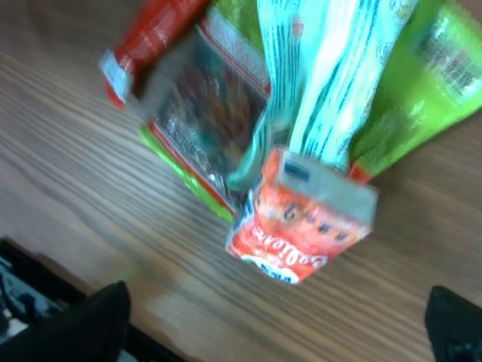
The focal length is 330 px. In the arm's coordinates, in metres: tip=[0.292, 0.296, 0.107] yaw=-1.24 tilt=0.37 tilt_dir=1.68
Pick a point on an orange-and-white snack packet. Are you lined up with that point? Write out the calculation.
Orange-and-white snack packet: at (305, 217)
Going straight down, the gripper lands at: (317, 228)
Error right in the image ~ -0.005 m
Error up in the image ~ 0.005 m
Image right, in the arm's axes = (cos(yaw), sin(yaw)) = (cos(-1.24), sin(-1.24)) = (0.325, -0.946)
Image up, in the arm's axes = (-sin(yaw), cos(yaw)) = (0.946, 0.325)
Move = error right * image right + error up * image up = -0.005 * (0.325, -0.946) + 0.005 * (0.946, 0.325) = (0.003, 0.006) m
Target = tip + move = (0.292, 0.296) + (0.003, 0.006) = (0.295, 0.302) m
Length of the move = sqrt(0.003**2 + 0.006**2) = 0.007 m
Lined up (within 0.02 m)? 0.007 < 0.02, so yes
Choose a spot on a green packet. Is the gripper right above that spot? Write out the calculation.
Green packet: at (451, 68)
Going straight down, the gripper lands at: (317, 228)
Error right in the image ~ 0.047 m
Error up in the image ~ 0.062 m
Image right, in the arm's axes = (cos(yaw), sin(yaw)) = (cos(-1.24), sin(-1.24)) = (0.325, -0.946)
Image up, in the arm's axes = (-sin(yaw), cos(yaw)) = (0.946, 0.325)
Move = error right * image right + error up * image up = 0.047 * (0.325, -0.946) + 0.062 * (0.946, 0.325) = (0.074, -0.024) m
Target = tip + move = (0.292, 0.296) + (0.074, -0.024) = (0.366, 0.272) m
Length of the move = sqrt(0.074**2 + (-0.024)**2) = 0.078 m
Lined up (within 0.02 m)? 0.078 >= 0.02, so no
